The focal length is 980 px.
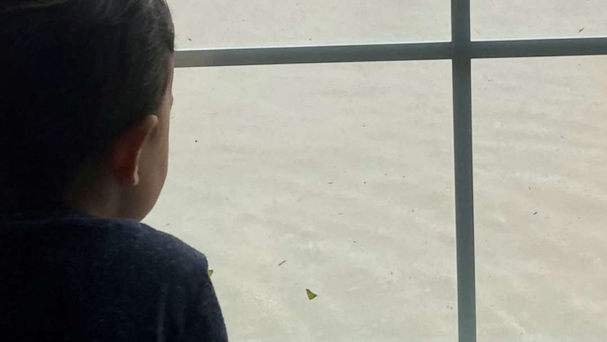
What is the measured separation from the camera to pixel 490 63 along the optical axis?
4.21ft

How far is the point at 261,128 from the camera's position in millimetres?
1333

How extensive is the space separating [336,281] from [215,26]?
40 cm

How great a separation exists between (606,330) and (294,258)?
447 millimetres

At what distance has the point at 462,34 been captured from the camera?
1262mm

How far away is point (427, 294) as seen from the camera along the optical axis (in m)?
1.40

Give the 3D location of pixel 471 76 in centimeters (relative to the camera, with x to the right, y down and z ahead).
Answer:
(22, -12, 129)

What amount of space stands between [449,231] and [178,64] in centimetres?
43

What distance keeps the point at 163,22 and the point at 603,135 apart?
69 cm

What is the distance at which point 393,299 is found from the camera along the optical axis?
1.40 meters

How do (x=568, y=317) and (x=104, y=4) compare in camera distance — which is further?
(x=568, y=317)

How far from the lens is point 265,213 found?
137 centimetres

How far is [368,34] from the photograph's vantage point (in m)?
1.28

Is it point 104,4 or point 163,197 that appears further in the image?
point 163,197

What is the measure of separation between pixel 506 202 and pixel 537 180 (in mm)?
51

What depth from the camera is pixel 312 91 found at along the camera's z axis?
131 centimetres

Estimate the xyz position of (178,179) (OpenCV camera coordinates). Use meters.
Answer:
(-0.17, 0.01, 1.36)

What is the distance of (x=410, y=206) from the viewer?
1350 mm

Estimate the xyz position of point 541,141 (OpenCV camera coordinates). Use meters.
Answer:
(0.32, -0.04, 1.31)

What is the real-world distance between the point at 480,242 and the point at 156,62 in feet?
2.18

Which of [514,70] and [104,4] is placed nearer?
[104,4]
